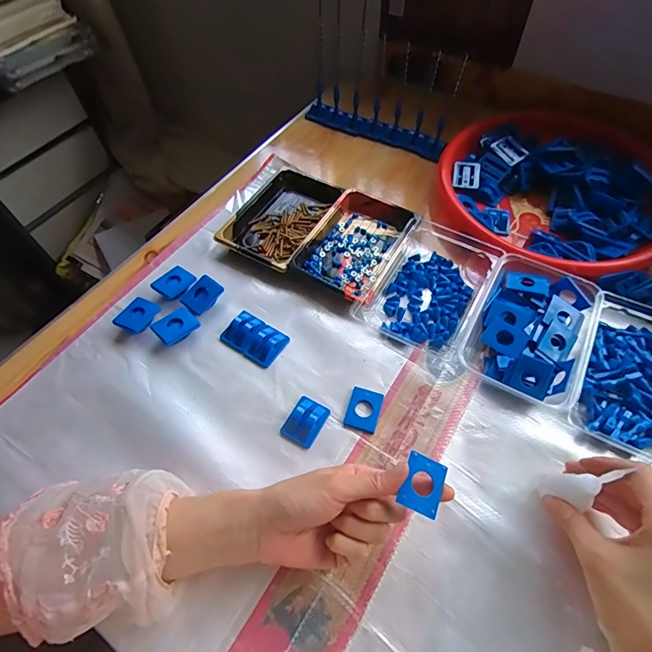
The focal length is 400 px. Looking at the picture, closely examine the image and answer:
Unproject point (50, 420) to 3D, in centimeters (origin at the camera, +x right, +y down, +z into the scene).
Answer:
(-27.6, 9.5, 40.3)

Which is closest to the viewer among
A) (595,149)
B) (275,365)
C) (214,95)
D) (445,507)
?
(445,507)

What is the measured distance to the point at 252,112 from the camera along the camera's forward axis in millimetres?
1228

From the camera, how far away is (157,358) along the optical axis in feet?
1.453

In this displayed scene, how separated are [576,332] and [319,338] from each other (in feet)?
0.901

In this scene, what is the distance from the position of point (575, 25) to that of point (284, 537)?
2.535ft

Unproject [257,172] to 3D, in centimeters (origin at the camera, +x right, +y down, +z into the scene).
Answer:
(-10.2, -22.9, 60.0)

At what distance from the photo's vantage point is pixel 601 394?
401 mm

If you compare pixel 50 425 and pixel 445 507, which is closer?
pixel 445 507

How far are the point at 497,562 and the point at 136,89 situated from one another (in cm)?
128.2

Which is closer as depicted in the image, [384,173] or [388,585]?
[388,585]

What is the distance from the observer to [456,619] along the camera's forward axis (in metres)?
0.315

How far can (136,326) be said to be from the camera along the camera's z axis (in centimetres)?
45.1

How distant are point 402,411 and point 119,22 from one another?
1.176 m

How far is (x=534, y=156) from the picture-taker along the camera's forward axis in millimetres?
559

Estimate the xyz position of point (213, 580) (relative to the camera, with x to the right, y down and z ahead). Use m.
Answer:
(-0.093, 0.211, 0.333)

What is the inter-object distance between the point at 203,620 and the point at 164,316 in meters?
0.297

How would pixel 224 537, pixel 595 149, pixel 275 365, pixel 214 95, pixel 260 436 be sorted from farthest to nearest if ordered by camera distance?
pixel 214 95 > pixel 595 149 > pixel 275 365 > pixel 260 436 > pixel 224 537

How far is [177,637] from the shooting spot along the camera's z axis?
314 millimetres

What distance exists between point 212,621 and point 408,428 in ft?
0.755

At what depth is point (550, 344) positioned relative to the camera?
421 millimetres

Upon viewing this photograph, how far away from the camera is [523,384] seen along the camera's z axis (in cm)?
39.8

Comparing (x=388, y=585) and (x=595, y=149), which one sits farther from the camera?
(x=595, y=149)
